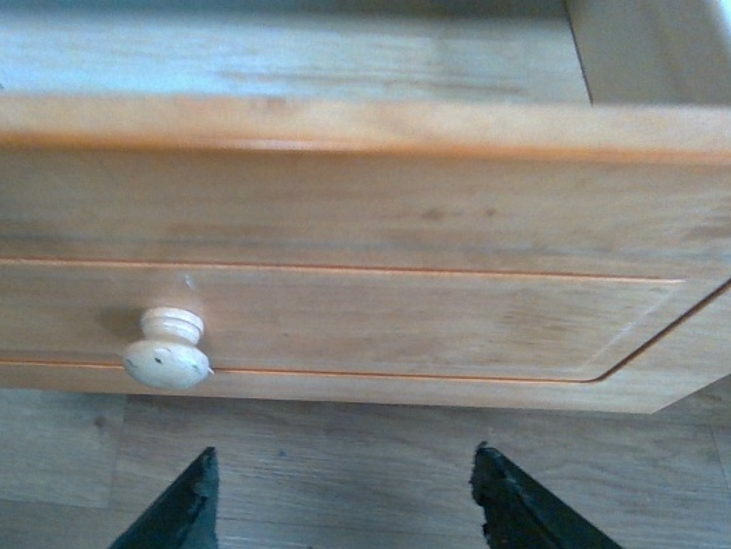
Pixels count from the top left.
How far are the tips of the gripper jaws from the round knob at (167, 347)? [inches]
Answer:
2.7 in.
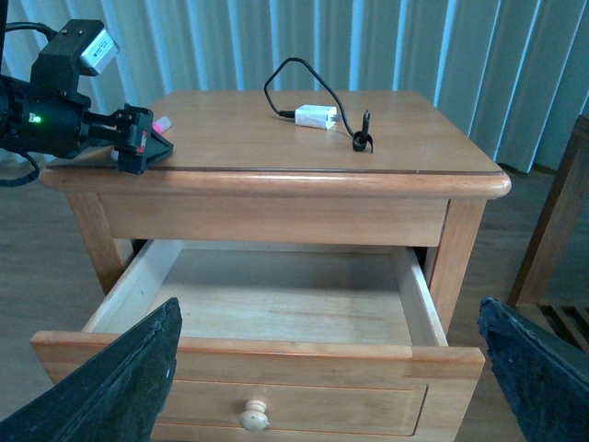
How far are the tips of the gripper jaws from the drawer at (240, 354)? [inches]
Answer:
8.3 in.
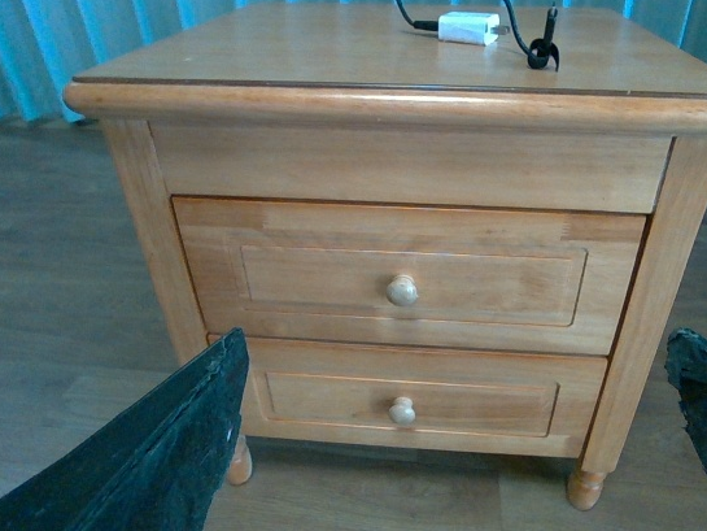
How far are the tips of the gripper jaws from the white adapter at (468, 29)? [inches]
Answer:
16.0 in.
